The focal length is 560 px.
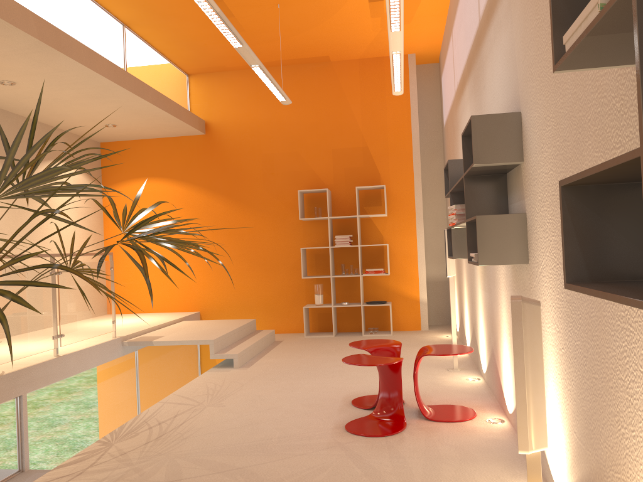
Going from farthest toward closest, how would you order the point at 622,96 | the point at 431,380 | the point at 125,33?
the point at 125,33
the point at 431,380
the point at 622,96

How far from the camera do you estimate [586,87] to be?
6.15 ft

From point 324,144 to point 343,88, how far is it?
83 centimetres

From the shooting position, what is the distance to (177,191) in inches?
324

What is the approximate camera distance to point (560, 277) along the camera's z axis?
2.30 m

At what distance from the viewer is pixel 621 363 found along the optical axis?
1.68 m

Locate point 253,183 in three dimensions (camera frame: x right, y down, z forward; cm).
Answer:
(-98, -83, 807)

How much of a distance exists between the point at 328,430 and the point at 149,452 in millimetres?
1111

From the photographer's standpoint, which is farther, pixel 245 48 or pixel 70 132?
pixel 70 132

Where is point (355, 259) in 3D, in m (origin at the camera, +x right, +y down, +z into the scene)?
(0.47, 0.26, 7.85)

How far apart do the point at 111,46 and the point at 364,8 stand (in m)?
2.81

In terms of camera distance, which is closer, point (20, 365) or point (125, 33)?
point (20, 365)

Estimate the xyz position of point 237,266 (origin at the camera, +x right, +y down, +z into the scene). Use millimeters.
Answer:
(-1219, 370, 8095)

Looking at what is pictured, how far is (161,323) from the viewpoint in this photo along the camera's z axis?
6.93m

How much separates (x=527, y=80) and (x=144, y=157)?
6716 millimetres

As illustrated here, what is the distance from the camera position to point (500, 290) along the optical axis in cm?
378

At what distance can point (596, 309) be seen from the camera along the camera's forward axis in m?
1.88

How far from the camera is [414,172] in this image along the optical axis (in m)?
7.74

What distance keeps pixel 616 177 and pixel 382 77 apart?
6.95m

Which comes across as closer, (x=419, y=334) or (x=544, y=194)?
(x=544, y=194)

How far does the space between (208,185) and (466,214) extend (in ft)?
17.9

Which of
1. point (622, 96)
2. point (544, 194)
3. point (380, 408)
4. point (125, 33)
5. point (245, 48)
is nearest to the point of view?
point (622, 96)

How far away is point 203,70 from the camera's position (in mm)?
8067
